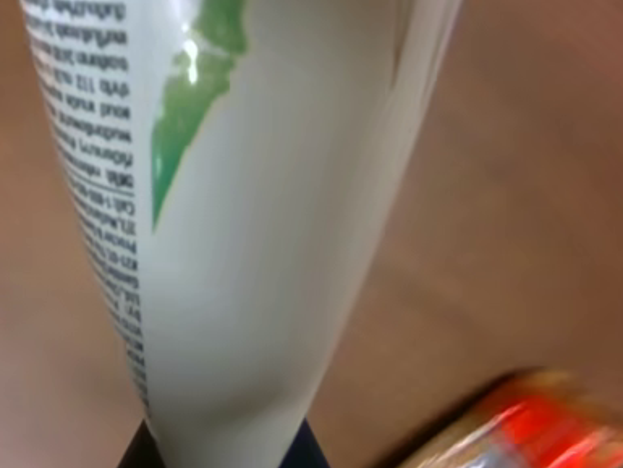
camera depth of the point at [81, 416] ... 32.3 centimeters.
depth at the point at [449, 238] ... 37.8 centimeters.
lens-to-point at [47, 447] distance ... 31.8 centimeters.
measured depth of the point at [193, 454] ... 6.5 centimeters.
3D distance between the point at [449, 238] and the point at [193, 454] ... 33.1 centimeters.
